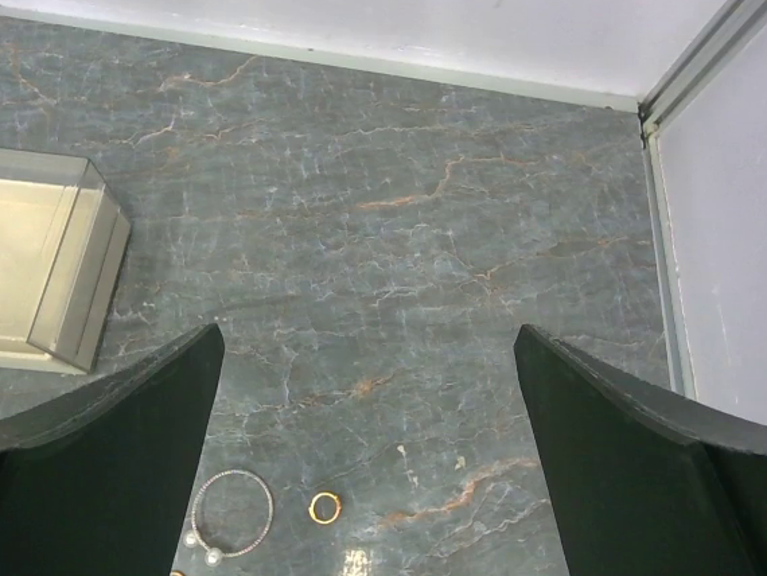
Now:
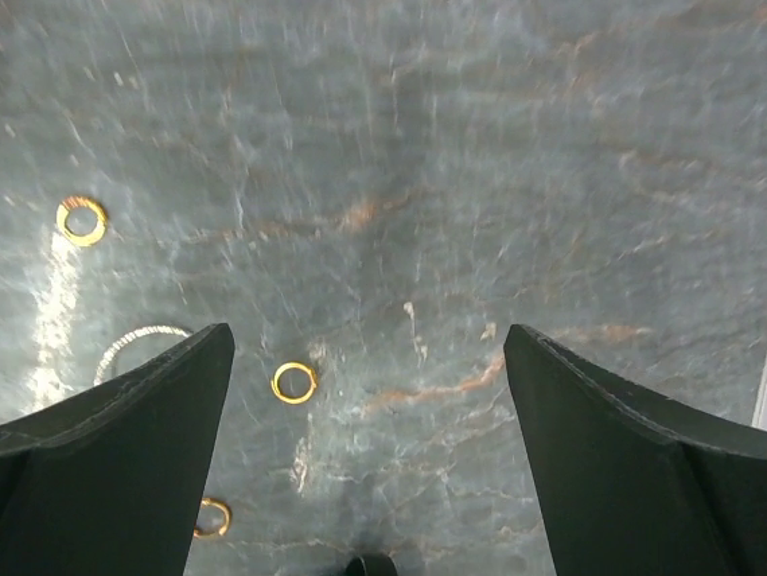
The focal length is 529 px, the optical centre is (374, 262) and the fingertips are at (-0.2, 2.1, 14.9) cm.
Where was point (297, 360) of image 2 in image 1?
[326, 490]
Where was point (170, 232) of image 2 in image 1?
[243, 407]
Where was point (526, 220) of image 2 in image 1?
[474, 382]
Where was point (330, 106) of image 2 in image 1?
[339, 323]
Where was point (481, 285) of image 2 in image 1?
[449, 430]
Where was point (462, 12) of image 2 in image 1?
[414, 263]
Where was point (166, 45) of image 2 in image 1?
[243, 298]
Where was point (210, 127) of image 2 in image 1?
[268, 341]
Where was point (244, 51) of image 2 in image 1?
[288, 297]
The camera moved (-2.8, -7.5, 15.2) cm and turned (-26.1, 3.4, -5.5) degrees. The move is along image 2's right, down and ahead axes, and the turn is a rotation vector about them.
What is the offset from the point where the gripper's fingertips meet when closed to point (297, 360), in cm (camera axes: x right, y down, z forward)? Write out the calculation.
Match in image 1: (326, 490)
Lens distortion: small
With the camera's turn undone = (326, 490) rotated by (26.1, -3.4, 5.5) degrees = (290, 231)
Disparity in y = 231 - 360 = -129 px
Pixels from centre = 231 - 262 = -31 px
Depth = (focal length * move down - pixels from centre * move ahead) / disparity = (529 * (-7.5) - (-31) * 15.2) / (-129) = (-3967.5 - (-471.2)) / (-129) = -3496.3 / (-129) = 27.1 cm
Right of the camera = (x - centre x) * depth / focal length = (297 - 374) * 27.1 / 529 = -3.9 cm
Down from the camera = (y - centre y) * depth / focal length = (360 - 262) * 27.1 / 529 = 5.0 cm
Offset = (right, down, depth) - fingertips = (-3.9, 5.0, 27.1) - (-0.2, 2.1, 14.9) = (-3.7, 2.9, 12.2) cm
Would closing now pinch that exact spot? no
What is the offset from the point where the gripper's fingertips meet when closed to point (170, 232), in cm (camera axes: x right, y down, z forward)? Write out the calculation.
Match in image 1: (243, 407)
Lens distortion: small
With the camera's turn undone = (243, 407) rotated by (26.1, -3.4, 5.5) degrees = (209, 147)
Disparity in y = 147 - 232 = -85 px
Pixels from centre = 147 - 262 = -115 px
Depth = (focal length * move down - pixels from centre * move ahead) / disparity = (529 * (-7.5) - (-115) * 15.2) / (-85) = (-3967.5 - (-1748)) / (-85) = -2219.5 / (-85) = 26.1 cm
Right of the camera = (x - centre x) * depth / focal length = (170 - 374) * 26.1 / 529 = -10.1 cm
Down from the camera = (y - centre y) * depth / focal length = (232 - 262) * 26.1 / 529 = -1.5 cm
Offset = (right, down, depth) - fingertips = (-10.1, -1.5, 26.1) - (-0.2, 2.1, 14.9) = (-9.9, -3.6, 11.2) cm
Would closing now pinch that exact spot? no
